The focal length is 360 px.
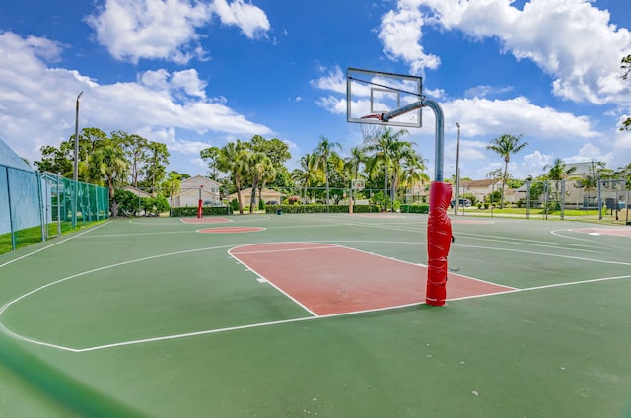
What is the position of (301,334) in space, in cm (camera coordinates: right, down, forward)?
(-16, 142, 403)

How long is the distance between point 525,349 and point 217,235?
13.0m

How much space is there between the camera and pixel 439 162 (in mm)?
5227

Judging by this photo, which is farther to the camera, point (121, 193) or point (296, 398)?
point (121, 193)

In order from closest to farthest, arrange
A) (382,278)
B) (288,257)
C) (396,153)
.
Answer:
(382,278) → (288,257) → (396,153)

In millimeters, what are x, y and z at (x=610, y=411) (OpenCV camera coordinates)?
(2131, 1462, 2578)

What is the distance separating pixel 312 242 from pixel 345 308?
747 cm

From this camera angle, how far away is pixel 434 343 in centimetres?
378

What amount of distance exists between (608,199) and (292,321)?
28.3m

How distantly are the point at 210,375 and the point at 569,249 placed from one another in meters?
11.5

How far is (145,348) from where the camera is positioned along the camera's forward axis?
367cm

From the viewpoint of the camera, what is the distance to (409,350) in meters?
3.61

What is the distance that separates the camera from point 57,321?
14.7 feet

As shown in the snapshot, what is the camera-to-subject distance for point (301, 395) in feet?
9.11

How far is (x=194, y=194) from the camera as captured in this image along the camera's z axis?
58.2 m

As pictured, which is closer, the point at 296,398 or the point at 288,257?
the point at 296,398

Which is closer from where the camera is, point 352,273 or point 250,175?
point 352,273

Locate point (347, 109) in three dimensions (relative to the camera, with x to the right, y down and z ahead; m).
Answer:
(1.08, -3.33, 12.02)

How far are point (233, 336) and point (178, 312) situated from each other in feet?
4.17

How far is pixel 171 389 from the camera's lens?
9.41ft

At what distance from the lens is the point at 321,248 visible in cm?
1068

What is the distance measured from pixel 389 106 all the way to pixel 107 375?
1127cm

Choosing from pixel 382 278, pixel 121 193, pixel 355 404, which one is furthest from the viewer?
pixel 121 193
